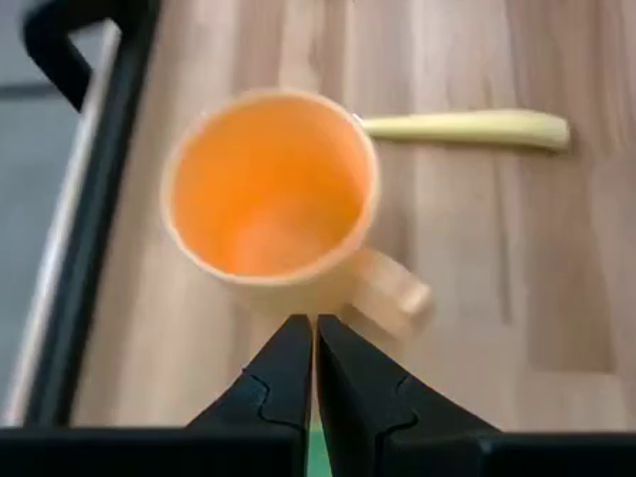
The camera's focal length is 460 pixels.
How far off are the gripper fingertips from the orange cup? [cm] Answer: Approximately 14.4 centimeters
